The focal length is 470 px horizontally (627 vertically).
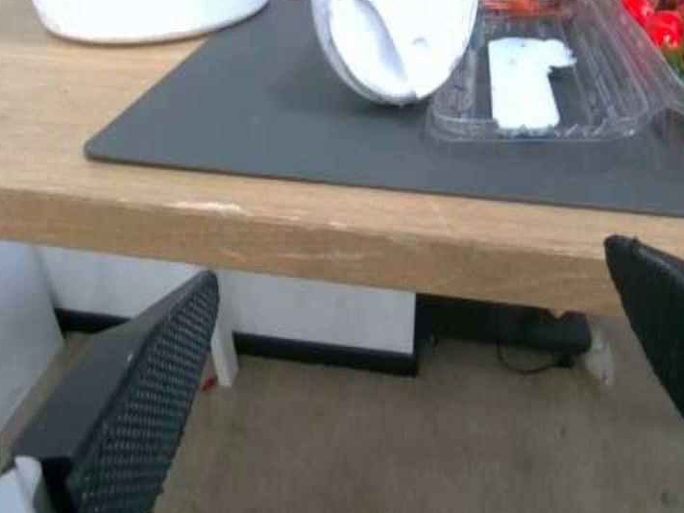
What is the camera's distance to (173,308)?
0.098 m

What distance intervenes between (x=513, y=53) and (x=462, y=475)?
2.556 feet

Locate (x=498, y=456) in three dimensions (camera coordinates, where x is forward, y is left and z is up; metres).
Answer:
(0.966, -0.324, -0.311)

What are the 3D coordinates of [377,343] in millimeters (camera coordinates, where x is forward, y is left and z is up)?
(1113, -84, -154)

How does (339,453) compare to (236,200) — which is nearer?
(236,200)

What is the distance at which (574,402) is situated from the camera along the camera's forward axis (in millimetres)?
1046

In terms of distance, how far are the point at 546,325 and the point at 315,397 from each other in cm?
57.2

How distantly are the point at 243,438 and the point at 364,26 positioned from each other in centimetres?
89.6

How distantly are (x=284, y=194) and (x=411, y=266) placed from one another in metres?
0.061

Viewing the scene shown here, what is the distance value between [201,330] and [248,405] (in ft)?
3.309

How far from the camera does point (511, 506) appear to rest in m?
0.896

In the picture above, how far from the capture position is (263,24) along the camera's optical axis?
387 mm

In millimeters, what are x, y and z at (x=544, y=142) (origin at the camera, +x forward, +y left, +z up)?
(215, -96, 40)

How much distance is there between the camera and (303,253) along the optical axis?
0.199m

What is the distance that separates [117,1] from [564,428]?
1.017 metres

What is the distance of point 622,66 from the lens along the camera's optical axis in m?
0.241

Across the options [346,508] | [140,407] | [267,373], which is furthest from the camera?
[267,373]

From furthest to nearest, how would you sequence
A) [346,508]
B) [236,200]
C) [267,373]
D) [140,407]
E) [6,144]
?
1. [267,373]
2. [346,508]
3. [6,144]
4. [236,200]
5. [140,407]

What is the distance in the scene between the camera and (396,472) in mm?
951

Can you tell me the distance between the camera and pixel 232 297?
1.126 m

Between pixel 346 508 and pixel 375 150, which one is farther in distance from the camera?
pixel 346 508

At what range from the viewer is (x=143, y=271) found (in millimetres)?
1108
